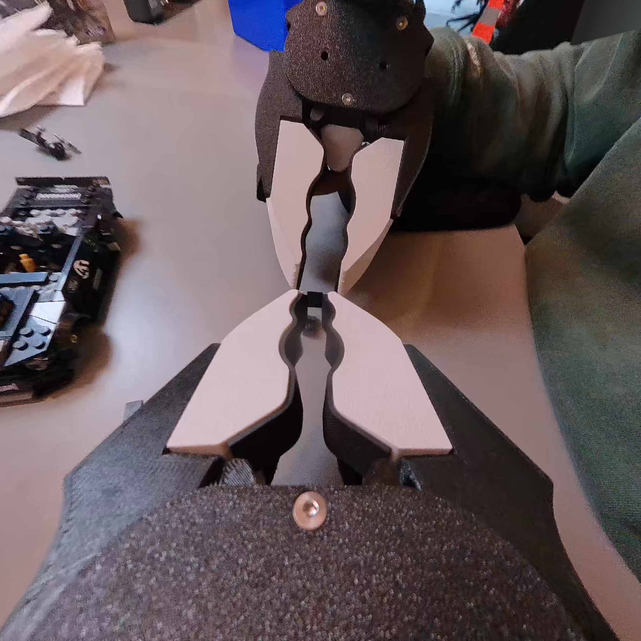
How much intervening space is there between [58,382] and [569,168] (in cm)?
44.6

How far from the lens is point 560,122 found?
261 mm

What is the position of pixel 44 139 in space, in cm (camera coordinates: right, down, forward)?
(-26.9, -17.6, 26.5)

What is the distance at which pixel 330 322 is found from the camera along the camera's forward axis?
0.105 m

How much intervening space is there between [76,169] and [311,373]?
30.8 cm

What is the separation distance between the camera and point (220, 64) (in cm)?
43.9

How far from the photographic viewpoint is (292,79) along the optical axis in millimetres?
144

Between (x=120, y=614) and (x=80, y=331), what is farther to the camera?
(x=80, y=331)

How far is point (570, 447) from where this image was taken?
17.3 centimetres

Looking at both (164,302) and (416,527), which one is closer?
(416,527)

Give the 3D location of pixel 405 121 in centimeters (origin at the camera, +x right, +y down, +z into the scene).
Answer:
(4.6, -10.8, 15.1)

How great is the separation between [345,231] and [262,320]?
0.299ft

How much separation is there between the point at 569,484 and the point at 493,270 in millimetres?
162

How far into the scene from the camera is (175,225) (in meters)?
0.240

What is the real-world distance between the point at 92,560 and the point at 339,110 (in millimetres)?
192

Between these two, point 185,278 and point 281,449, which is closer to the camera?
point 281,449

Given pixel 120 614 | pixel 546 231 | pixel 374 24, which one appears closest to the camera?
pixel 120 614

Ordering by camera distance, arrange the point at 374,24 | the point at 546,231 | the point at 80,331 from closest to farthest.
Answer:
the point at 374,24 < the point at 80,331 < the point at 546,231

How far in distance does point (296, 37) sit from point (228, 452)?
190 mm

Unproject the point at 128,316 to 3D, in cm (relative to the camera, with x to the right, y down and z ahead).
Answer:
(-13.2, -0.3, 19.0)

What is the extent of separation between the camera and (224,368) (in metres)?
0.083

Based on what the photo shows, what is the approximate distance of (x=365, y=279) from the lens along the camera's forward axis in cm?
22.9

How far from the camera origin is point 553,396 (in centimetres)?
19.0
